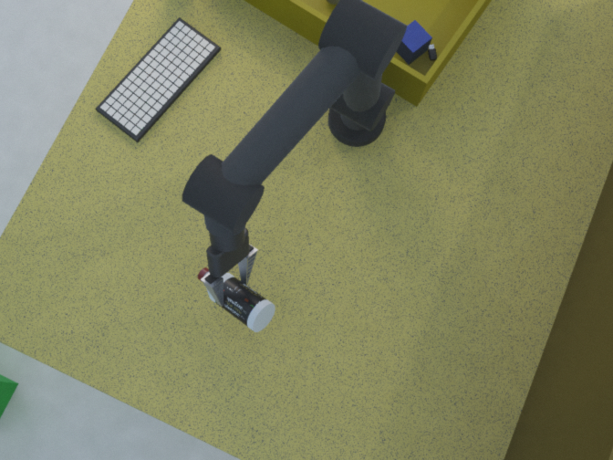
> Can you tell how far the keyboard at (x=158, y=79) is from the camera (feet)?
roughly 5.4 feet
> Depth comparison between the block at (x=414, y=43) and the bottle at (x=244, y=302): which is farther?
the block
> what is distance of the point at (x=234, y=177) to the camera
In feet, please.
roughly 3.9 feet
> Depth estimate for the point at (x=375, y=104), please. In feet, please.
roughly 4.9 feet
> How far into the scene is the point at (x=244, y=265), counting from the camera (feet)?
roughly 4.6 feet
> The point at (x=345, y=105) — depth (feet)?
roughly 4.9 feet
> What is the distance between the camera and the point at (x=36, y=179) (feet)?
roughly 5.2 feet
